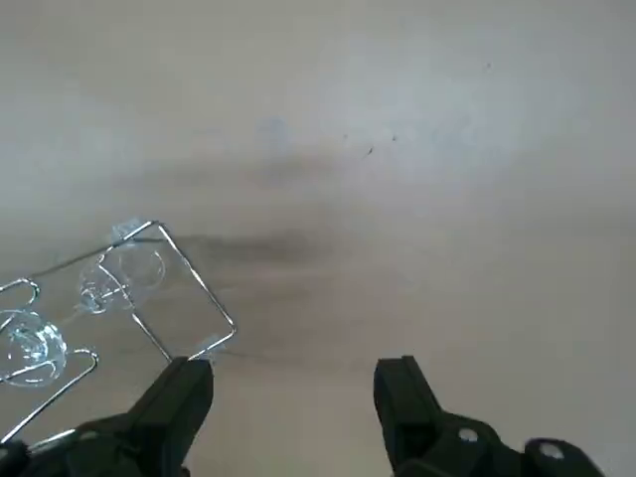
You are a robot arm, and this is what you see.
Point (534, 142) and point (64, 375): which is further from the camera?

point (64, 375)

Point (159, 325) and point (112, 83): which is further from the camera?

point (159, 325)

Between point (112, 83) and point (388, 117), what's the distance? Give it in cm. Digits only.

35.0

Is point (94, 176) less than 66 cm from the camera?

yes

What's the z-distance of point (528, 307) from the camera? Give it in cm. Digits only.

54.2

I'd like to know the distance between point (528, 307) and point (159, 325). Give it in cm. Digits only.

53.2

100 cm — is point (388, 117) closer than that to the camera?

yes

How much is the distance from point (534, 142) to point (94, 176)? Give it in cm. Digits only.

57.6

